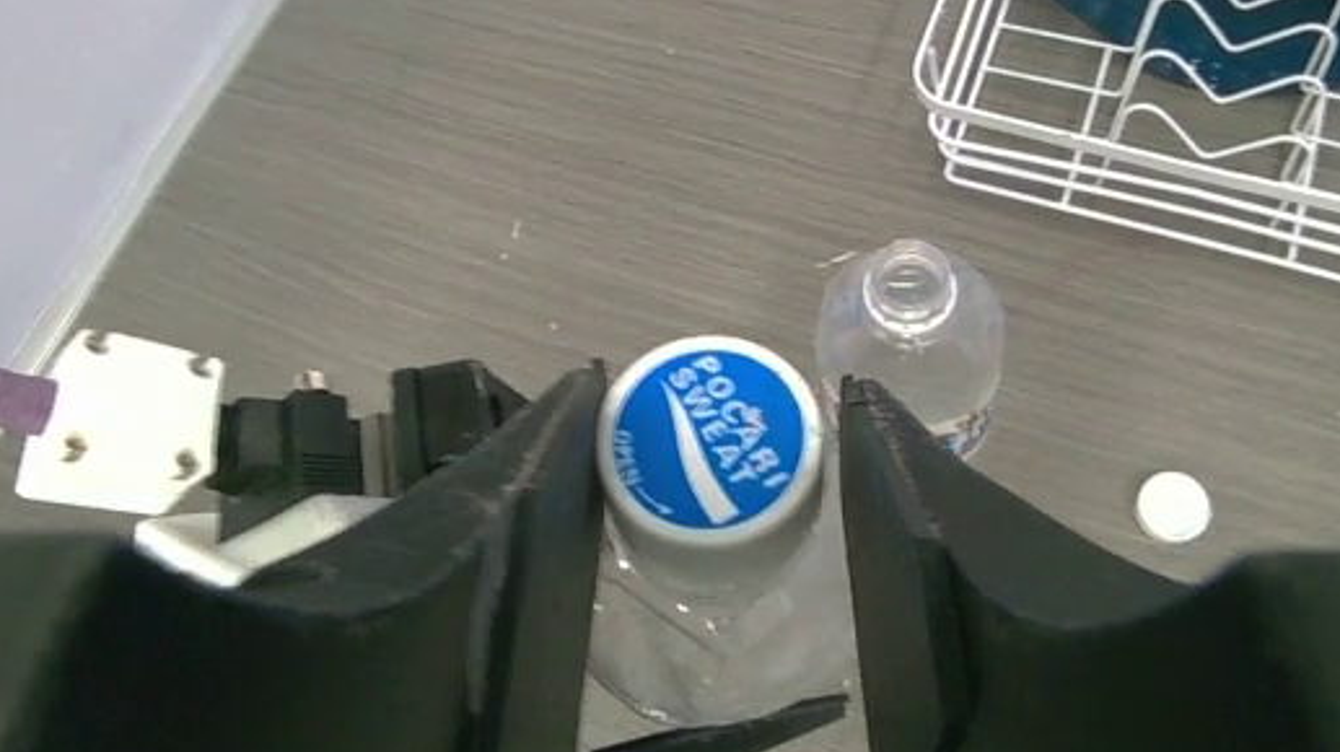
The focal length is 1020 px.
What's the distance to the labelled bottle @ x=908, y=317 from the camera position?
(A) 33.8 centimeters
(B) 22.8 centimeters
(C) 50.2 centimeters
(A) 33.8 centimeters
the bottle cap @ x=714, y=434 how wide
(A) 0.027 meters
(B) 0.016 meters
(A) 0.027 meters
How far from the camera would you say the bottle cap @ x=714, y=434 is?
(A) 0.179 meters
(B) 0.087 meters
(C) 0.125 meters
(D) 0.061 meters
(C) 0.125 meters
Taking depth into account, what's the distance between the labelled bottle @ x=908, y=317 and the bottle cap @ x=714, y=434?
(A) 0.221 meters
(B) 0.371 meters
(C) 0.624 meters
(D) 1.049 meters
(A) 0.221 meters
